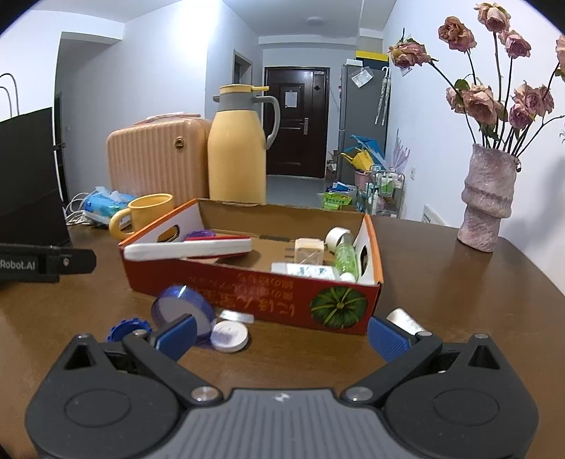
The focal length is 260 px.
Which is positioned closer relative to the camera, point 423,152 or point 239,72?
point 423,152

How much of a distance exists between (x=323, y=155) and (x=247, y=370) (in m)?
4.68

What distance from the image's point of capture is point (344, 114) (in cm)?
264.2

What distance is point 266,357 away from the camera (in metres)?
0.25

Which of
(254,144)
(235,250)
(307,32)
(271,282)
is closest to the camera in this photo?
(271,282)

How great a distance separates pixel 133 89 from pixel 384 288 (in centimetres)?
356.2

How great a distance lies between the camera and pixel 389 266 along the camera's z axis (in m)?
0.42

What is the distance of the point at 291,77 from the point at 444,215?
414.1 cm

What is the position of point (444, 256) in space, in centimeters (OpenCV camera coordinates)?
(32.8, 0.3, 46.5)

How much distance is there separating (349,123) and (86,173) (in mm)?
3794

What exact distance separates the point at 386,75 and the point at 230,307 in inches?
124.25

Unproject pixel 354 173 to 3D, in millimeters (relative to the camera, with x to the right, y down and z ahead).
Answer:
(814, -927, 2832)

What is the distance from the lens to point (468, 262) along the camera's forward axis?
1.468 ft

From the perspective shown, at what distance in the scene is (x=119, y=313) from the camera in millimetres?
291

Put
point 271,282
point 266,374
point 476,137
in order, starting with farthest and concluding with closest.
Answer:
point 476,137 > point 271,282 > point 266,374

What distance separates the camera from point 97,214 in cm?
51.7

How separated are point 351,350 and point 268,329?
0.09 m

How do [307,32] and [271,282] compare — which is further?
[307,32]

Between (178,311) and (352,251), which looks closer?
(178,311)

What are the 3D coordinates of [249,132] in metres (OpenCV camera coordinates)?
(-0.075, -0.270, 0.534)

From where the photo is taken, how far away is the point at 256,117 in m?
0.54

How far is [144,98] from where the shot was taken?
2.44m

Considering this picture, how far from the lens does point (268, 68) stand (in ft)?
12.85
